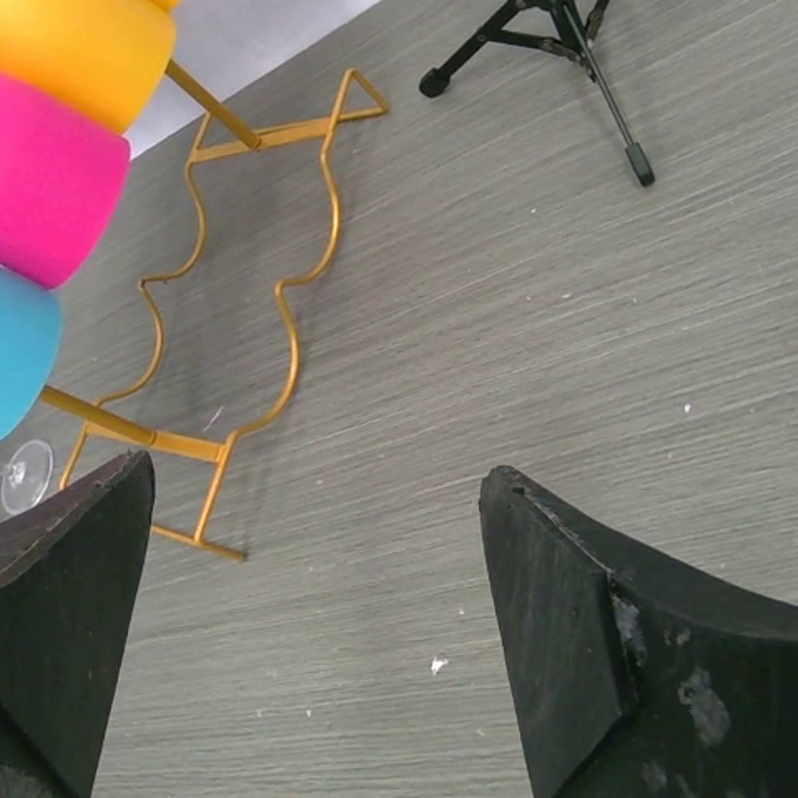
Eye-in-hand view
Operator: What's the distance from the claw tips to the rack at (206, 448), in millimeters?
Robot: Around 299 millimeters, I'd say.
